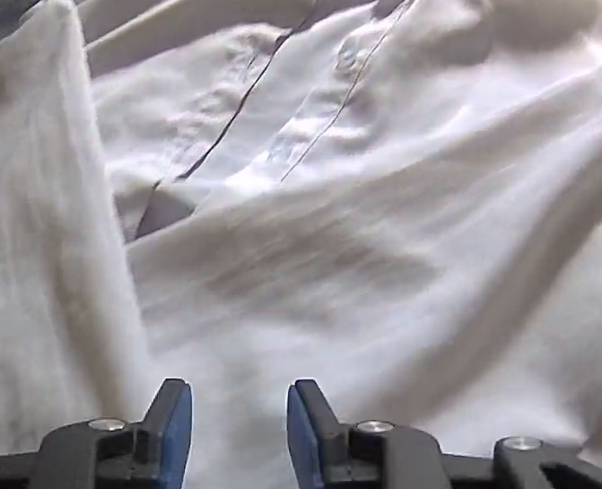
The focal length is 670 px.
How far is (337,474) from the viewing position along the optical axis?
0.093m

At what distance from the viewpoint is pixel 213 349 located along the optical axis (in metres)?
0.245

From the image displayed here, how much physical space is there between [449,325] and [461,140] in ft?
0.290

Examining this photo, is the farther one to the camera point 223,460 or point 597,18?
point 597,18

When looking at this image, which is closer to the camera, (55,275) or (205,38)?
(55,275)

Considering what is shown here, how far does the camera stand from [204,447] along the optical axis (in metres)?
0.222

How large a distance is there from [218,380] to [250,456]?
1.30 inches

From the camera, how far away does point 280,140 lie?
316 mm

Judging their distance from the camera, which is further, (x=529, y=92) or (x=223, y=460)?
(x=529, y=92)

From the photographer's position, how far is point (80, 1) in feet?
1.334

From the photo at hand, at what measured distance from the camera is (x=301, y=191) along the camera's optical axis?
27.0 centimetres

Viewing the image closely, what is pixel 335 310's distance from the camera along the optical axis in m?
0.243

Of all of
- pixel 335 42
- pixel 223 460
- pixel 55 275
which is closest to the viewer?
pixel 223 460

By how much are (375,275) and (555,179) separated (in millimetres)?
88

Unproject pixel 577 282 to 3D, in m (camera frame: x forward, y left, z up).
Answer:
(0.244, -0.109, -0.014)

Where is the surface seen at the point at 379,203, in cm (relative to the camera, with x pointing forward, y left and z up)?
(26.1, -3.1, 1.6)

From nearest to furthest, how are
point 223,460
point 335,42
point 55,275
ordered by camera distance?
point 223,460
point 55,275
point 335,42

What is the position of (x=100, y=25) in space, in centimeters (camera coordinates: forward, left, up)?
(38.9, 12.5, 13.9)

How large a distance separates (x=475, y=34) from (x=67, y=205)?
22.2cm

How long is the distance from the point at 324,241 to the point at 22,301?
13.4 cm

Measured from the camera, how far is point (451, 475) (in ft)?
0.287

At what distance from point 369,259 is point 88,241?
0.124 metres

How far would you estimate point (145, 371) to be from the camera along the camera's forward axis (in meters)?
0.240
